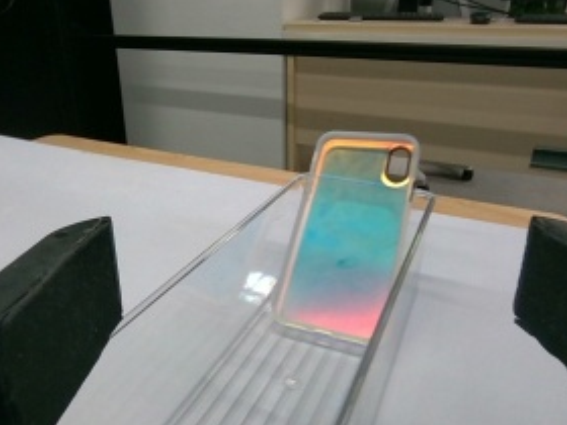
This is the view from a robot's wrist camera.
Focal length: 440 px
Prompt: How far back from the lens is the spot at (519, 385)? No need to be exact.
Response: Approx. 9 in

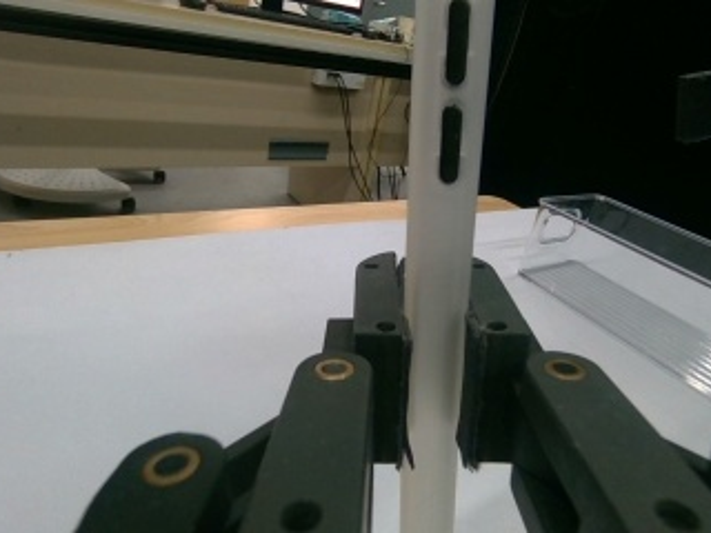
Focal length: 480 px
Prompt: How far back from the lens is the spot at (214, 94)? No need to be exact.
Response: Approx. 54 in

